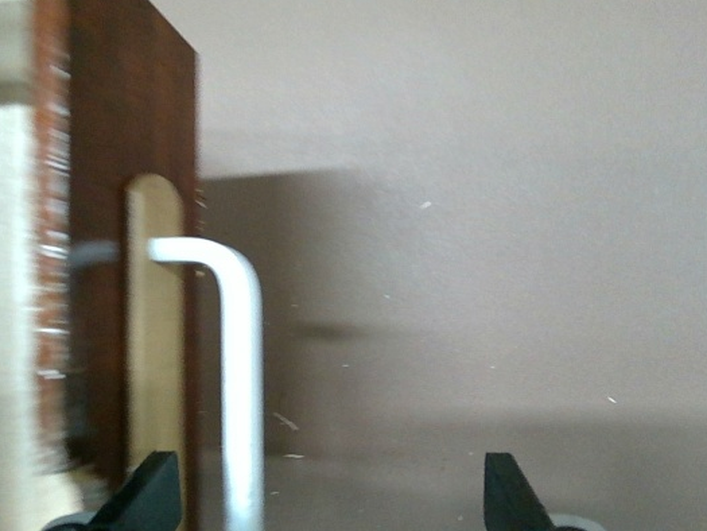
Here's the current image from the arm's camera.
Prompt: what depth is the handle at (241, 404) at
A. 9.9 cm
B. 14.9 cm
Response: B

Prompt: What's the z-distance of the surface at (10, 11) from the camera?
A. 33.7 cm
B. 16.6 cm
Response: B

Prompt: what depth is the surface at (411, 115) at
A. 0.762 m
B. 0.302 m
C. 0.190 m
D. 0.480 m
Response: B

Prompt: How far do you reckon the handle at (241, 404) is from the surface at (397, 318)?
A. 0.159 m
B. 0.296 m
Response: A

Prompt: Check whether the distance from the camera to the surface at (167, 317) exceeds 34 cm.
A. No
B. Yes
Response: A

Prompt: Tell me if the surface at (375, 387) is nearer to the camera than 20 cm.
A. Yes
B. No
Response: B

